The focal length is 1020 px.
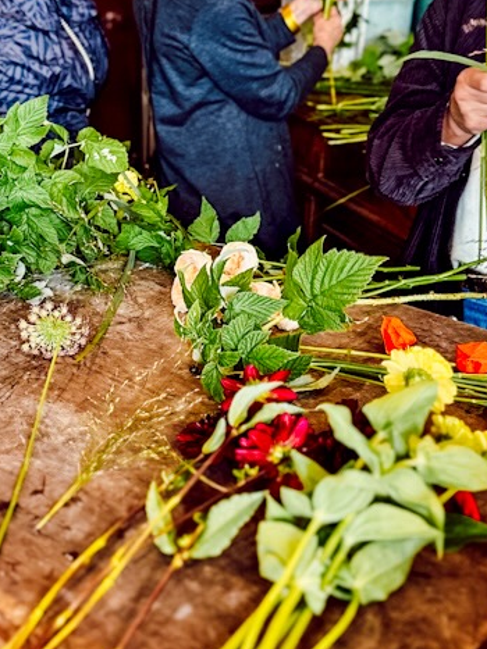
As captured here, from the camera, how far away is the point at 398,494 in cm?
88

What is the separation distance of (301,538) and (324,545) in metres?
0.02

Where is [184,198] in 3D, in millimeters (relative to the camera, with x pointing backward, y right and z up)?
(-2708, -158, 338)

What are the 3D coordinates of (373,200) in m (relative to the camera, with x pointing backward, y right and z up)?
(-2.67, 0.34, 0.32)

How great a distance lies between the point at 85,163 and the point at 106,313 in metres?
0.23

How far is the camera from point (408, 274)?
6.50ft

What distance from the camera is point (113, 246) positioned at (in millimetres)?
1626

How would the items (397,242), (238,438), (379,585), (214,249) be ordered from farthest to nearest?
(397,242) → (214,249) → (238,438) → (379,585)

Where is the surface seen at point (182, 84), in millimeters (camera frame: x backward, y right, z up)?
(-2513, -151, 599)

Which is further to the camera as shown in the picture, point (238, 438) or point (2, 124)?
point (2, 124)

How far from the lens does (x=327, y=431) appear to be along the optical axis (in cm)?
110

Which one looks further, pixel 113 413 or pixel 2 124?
pixel 2 124

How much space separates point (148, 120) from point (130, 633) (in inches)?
116

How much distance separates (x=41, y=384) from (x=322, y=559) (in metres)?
0.53

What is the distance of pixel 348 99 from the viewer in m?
2.92

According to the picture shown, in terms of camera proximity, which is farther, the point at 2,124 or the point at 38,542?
the point at 2,124

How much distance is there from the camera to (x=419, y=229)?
6.28 ft

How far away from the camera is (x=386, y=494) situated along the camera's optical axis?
879 millimetres

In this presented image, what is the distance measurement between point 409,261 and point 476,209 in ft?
0.54

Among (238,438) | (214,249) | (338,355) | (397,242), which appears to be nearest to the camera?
(238,438)

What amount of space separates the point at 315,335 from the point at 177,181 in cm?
141

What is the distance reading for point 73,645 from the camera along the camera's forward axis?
845 millimetres

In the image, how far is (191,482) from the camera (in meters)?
0.99
